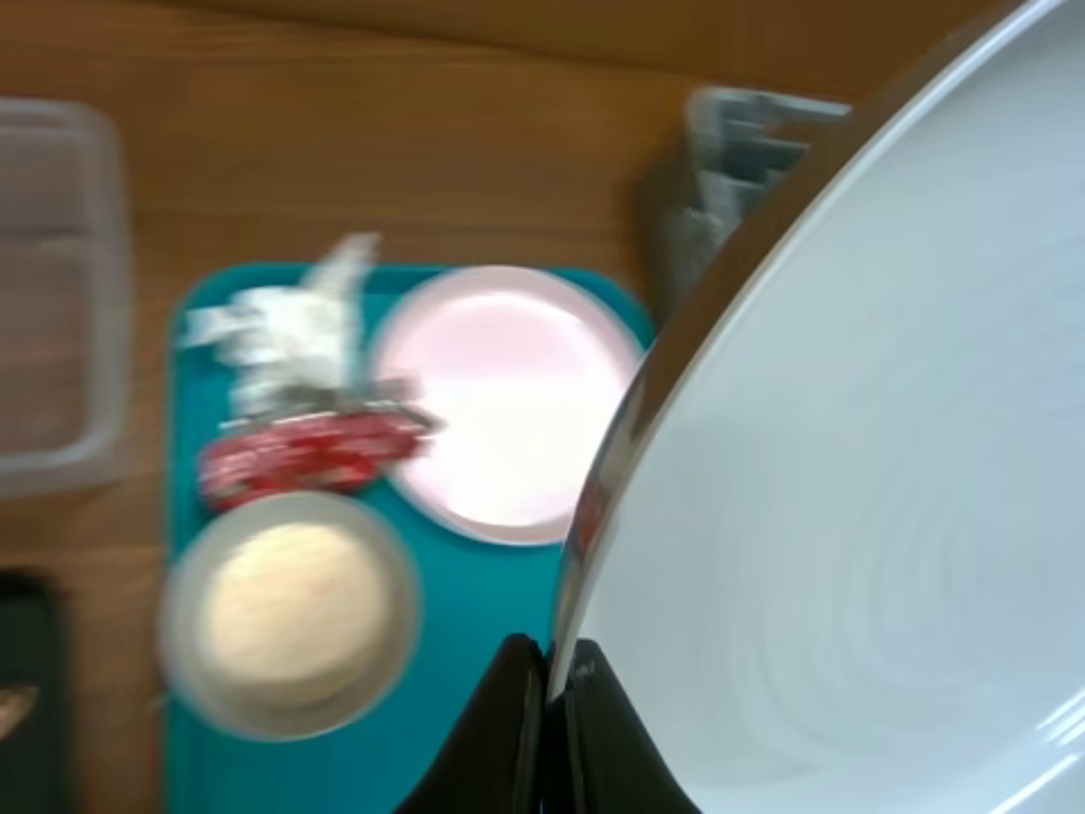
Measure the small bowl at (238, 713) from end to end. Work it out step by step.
True size ≈ 12.5 cm
Endpoints: (163, 617), (419, 617)
Size in pixels = 419 − 163 = 256 px
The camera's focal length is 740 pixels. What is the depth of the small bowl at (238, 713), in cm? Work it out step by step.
Distance from the camera = focal length × true size ÷ size in pixels = 740 × 12.5 ÷ 256 = 36.1 cm
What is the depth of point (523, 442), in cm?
47.7
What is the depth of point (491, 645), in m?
0.432
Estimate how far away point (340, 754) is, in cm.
39.2
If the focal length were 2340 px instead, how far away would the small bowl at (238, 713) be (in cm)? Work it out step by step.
Distance from the camera = focal length × true size ÷ size in pixels = 2340 × 12.5 ÷ 256 = 114.3 cm
